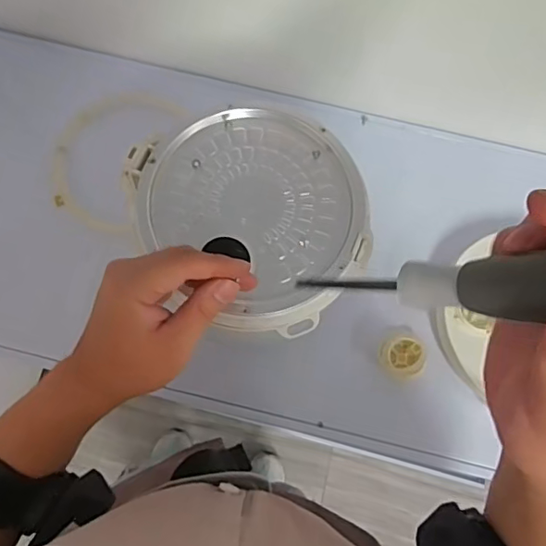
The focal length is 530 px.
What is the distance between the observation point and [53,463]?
35.7 cm

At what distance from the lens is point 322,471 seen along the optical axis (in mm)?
1502

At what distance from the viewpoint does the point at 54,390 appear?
1.158 ft

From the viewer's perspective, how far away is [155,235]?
423 mm

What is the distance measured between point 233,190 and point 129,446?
43.62 inches

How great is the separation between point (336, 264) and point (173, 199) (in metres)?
0.144

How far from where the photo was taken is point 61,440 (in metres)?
0.358

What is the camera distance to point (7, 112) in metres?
0.736

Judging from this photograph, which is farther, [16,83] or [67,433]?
[16,83]

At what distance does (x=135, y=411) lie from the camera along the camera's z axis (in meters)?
1.377

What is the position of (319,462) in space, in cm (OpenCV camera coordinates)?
(12.5, 51.5, 150.8)

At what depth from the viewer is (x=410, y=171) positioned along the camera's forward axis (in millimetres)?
693

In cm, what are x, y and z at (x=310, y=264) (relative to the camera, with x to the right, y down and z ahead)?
(3.0, -0.9, 43.5)

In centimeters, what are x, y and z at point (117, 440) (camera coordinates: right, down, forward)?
(-39.6, 41.9, 135.3)

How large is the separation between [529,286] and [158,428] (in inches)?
52.17

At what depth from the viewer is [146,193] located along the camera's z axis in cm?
42.9

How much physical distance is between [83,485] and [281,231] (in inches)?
9.40

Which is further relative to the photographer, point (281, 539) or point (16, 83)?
point (16, 83)

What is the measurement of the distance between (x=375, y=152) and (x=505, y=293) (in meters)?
0.492

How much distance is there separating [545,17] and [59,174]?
680 mm
